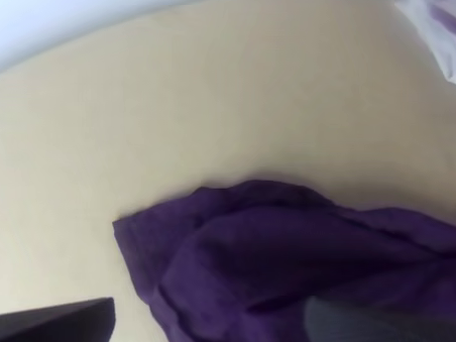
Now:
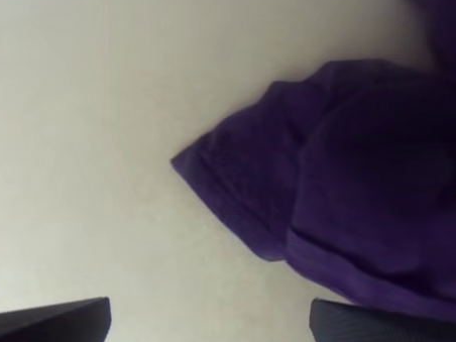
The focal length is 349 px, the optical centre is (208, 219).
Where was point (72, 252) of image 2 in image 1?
hidden
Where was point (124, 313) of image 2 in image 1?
out of view
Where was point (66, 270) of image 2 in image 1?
hidden
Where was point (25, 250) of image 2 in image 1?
hidden
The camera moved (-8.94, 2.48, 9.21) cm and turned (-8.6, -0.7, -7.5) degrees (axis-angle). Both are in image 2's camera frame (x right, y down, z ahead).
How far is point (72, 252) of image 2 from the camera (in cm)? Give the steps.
Match in image 1: hidden, so can't triangulate
Depth by eye ~ 20.0 cm
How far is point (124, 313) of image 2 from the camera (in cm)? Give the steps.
Match in image 1: out of view, so can't triangulate
Depth by eye ~ 19.5 cm
